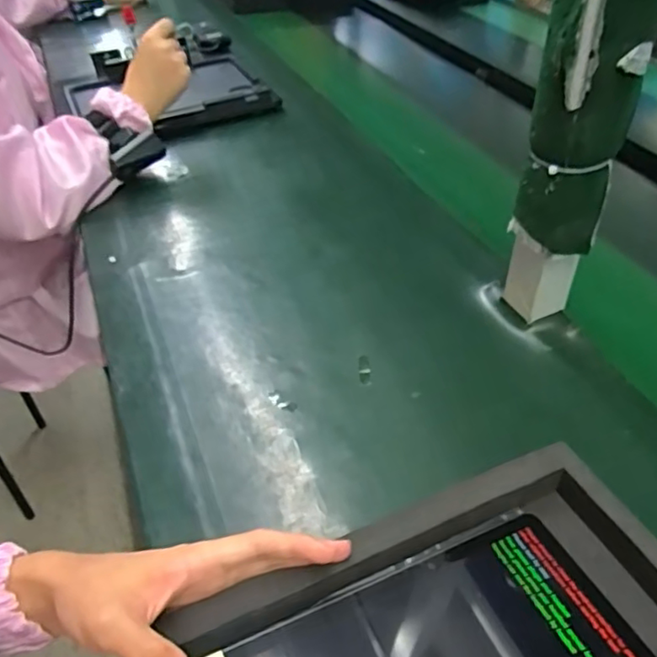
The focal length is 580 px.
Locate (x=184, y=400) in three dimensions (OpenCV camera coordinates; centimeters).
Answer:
(-11.8, 6.3, 48.8)

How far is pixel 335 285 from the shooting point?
593 mm

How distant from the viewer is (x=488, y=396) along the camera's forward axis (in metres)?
0.463

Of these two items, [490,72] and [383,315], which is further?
[490,72]

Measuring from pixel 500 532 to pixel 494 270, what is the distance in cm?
32.8

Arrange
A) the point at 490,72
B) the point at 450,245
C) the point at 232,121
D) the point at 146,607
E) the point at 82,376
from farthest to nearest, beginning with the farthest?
the point at 82,376 → the point at 490,72 → the point at 232,121 → the point at 450,245 → the point at 146,607

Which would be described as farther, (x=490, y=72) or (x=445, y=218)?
(x=490, y=72)

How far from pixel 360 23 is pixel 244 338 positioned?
3.765 feet

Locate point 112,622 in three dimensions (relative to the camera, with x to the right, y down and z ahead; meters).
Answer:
(-0.099, 0.137, 0.264)

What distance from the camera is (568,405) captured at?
1.455 ft

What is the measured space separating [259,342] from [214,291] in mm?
96

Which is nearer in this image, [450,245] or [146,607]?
[146,607]

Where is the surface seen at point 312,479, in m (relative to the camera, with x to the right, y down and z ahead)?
(-0.010, 0.112, 0.416)

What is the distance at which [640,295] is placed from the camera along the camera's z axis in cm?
55.3

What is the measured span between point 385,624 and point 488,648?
1.238 feet

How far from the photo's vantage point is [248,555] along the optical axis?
304 millimetres

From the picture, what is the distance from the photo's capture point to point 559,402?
0.448 m

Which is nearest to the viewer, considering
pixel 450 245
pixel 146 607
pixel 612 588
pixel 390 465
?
pixel 146 607

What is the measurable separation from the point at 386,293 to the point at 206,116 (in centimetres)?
49.2

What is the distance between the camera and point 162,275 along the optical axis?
630 millimetres

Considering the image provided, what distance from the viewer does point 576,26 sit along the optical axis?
1.205ft

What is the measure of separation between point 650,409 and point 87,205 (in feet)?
2.117

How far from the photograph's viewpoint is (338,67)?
1411 millimetres
